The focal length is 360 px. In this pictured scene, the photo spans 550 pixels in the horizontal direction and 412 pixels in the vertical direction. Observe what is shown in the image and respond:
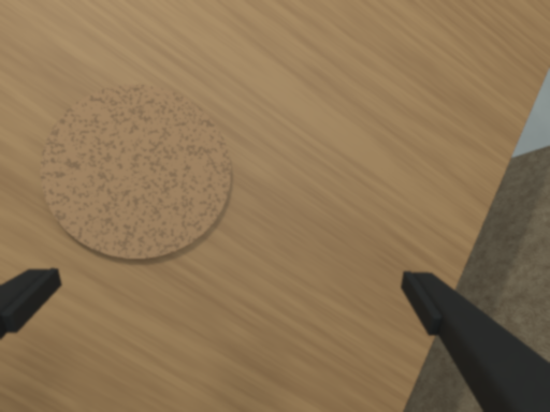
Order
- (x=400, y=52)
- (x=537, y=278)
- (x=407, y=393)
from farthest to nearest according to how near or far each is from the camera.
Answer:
(x=537, y=278)
(x=400, y=52)
(x=407, y=393)

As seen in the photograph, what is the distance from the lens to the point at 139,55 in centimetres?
21.1

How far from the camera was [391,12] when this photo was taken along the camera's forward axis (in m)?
0.26

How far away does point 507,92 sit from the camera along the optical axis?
279mm

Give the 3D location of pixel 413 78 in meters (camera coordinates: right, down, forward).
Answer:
(0.098, -0.090, 0.258)

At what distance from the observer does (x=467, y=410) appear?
20.98 inches

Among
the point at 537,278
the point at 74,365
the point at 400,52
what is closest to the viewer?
the point at 74,365

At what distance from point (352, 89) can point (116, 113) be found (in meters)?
0.15

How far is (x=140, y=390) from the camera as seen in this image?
184mm

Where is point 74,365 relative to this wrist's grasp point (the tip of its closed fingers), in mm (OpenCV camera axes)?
(-86, 58, 75)

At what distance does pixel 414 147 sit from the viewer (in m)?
0.25

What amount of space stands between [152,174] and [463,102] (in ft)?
0.73

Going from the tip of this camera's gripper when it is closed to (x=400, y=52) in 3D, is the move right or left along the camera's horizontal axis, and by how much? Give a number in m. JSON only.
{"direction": "right", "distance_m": 0.101}

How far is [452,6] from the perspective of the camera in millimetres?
279

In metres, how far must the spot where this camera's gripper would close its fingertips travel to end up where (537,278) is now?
0.62

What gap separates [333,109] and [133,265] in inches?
6.06

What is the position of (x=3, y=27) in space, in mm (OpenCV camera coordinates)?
(-145, -96, 195)

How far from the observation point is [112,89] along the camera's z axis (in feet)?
0.66

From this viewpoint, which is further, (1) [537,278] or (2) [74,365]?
(1) [537,278]

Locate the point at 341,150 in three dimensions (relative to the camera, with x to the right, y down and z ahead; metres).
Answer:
(0.043, -0.036, 0.235)

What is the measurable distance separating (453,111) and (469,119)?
0.047ft

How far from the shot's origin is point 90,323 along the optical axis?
0.18m

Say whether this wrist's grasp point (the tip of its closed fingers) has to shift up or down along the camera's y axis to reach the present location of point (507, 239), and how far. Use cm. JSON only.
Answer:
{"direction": "down", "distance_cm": 4.1}

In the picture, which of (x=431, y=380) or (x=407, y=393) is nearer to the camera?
(x=407, y=393)

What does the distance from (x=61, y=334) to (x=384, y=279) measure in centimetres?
18.0

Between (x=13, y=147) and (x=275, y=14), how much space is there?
173 millimetres

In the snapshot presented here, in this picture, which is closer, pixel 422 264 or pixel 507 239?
pixel 422 264
